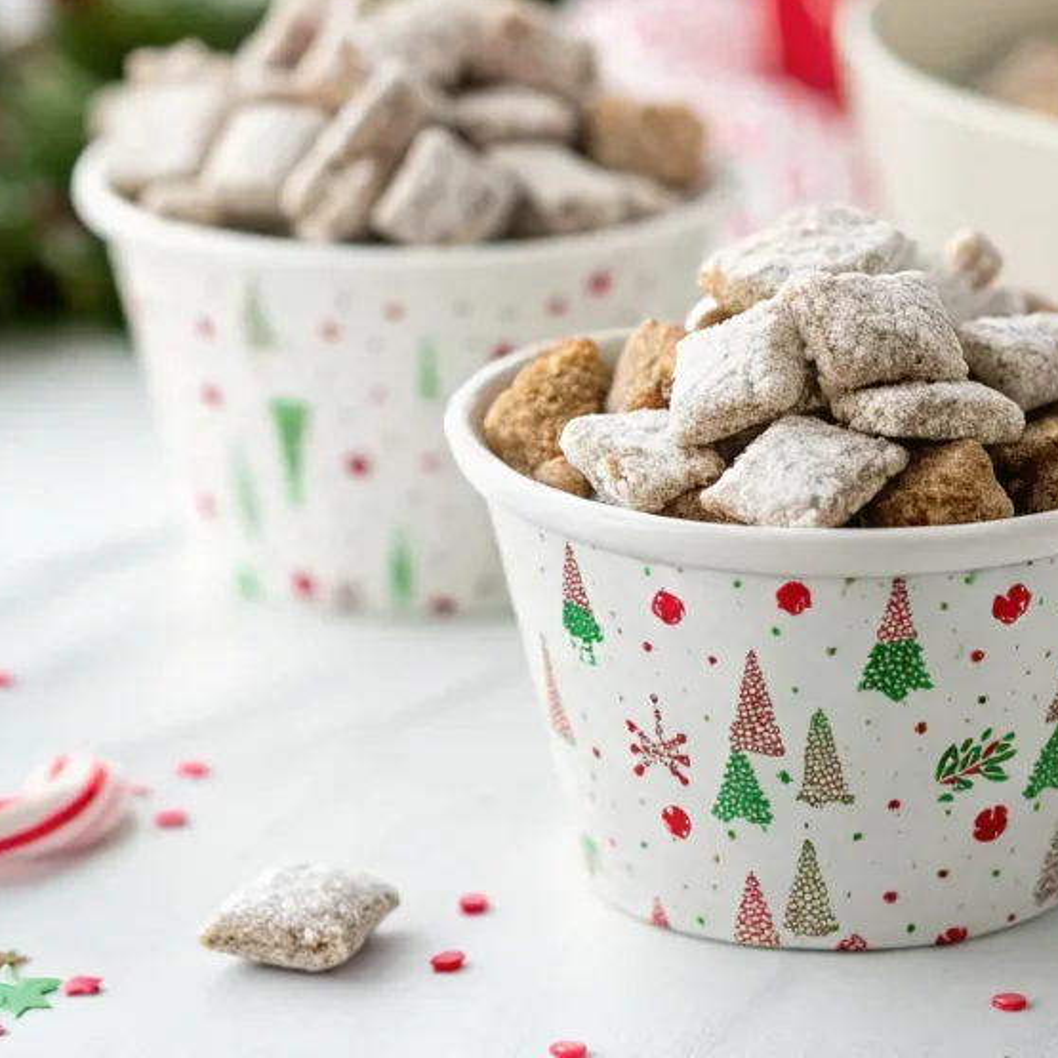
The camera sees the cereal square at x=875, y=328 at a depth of 18.1 in.
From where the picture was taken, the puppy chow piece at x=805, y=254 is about 18.9 in away.
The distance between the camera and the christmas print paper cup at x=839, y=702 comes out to 18.1 in.
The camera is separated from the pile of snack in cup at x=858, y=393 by 18.1 in.
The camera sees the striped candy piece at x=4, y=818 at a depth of 19.4 in.
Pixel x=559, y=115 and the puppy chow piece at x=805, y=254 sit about 3.8 in from each other.
